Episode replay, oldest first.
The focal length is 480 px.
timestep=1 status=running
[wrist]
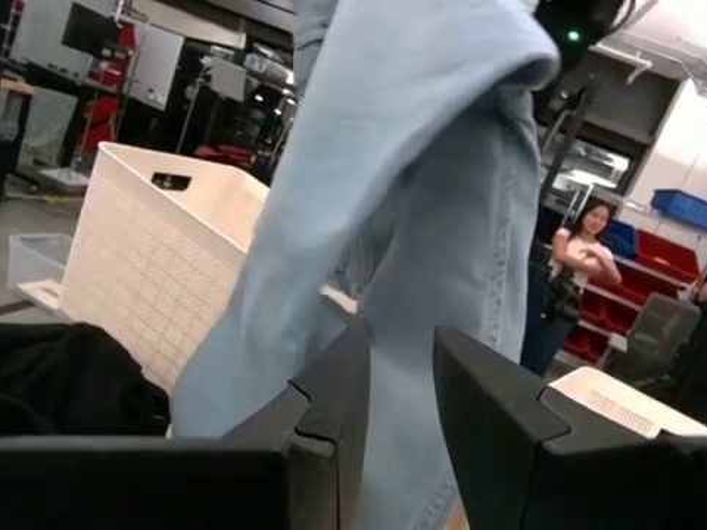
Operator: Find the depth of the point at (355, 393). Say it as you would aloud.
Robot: eight centimetres
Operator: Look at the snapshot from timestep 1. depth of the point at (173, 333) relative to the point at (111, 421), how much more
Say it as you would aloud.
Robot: twelve centimetres
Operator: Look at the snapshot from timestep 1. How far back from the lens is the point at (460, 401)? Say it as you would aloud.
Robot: eight centimetres
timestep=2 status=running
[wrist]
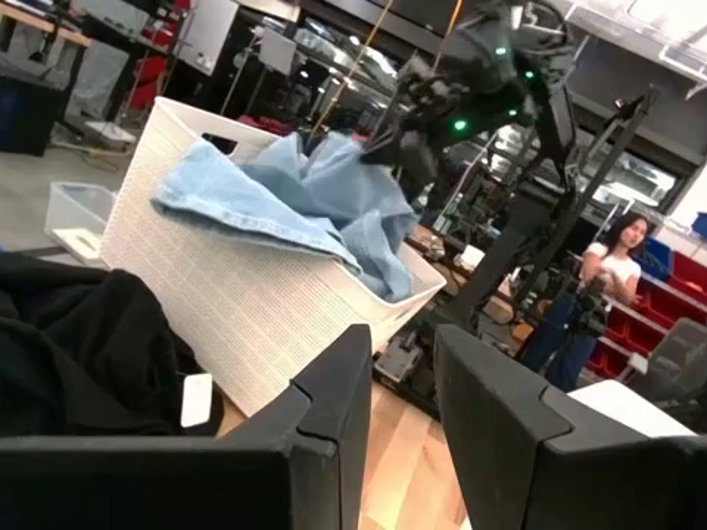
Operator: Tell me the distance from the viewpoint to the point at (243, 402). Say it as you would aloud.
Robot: fifty-five centimetres
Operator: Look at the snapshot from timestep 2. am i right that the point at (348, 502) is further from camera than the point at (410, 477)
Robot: no
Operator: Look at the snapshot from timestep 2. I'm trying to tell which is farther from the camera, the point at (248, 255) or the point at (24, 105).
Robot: the point at (24, 105)
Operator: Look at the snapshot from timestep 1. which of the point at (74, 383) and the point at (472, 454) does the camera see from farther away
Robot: the point at (74, 383)
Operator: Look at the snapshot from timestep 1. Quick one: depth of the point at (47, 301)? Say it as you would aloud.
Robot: two hundred fifty-four centimetres
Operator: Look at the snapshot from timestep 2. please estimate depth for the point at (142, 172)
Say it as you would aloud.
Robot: fifty-eight centimetres
